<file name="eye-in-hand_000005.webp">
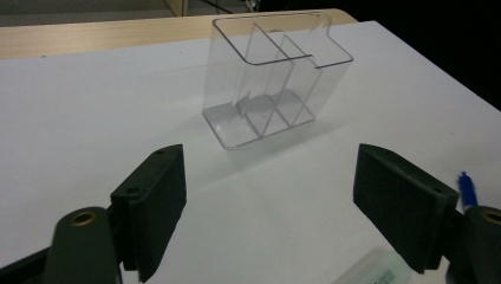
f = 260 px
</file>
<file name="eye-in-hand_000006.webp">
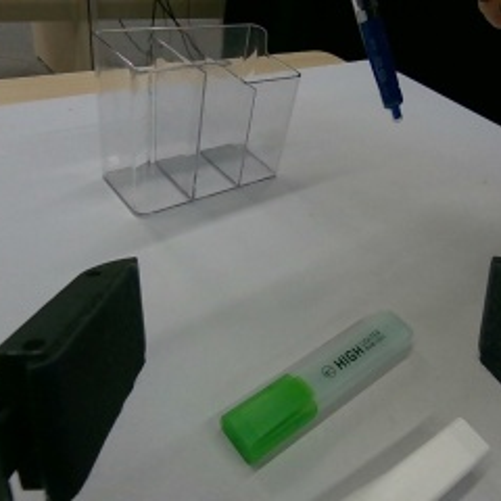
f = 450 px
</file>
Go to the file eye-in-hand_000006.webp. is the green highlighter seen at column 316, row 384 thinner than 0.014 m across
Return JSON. {"estimate": false}
